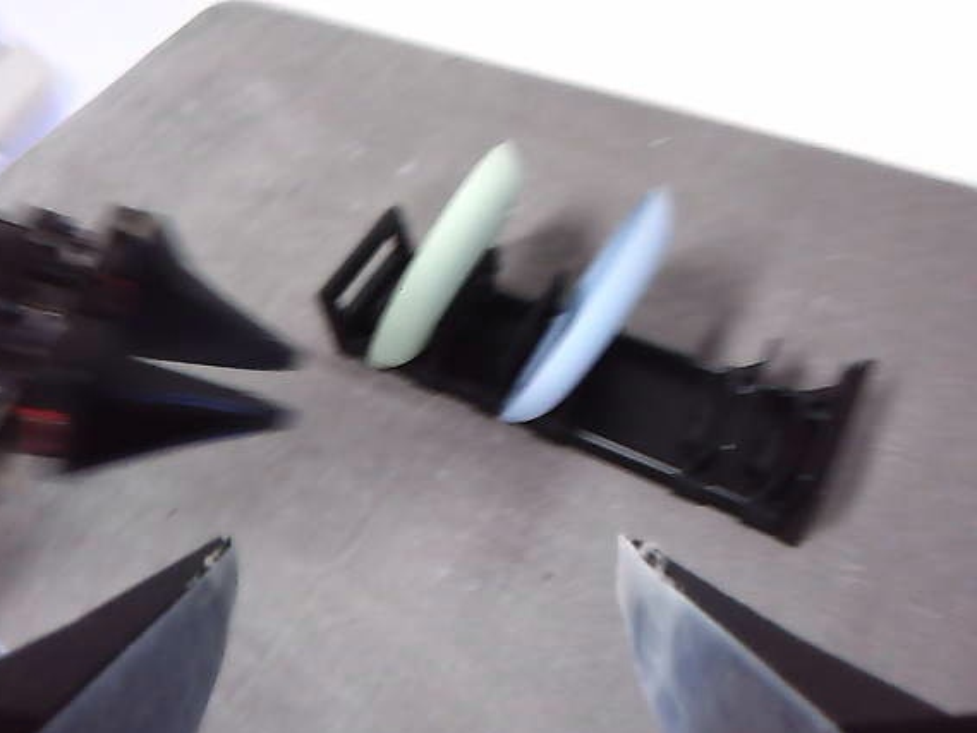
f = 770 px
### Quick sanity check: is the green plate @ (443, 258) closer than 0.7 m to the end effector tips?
Yes.

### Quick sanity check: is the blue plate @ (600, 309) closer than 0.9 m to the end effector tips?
Yes.

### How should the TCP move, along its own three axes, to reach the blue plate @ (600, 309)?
Right 0.097 m; down 0.043 m; forward 0.360 m.

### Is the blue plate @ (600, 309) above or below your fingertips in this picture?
Above.

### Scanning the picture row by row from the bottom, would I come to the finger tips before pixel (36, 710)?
No.

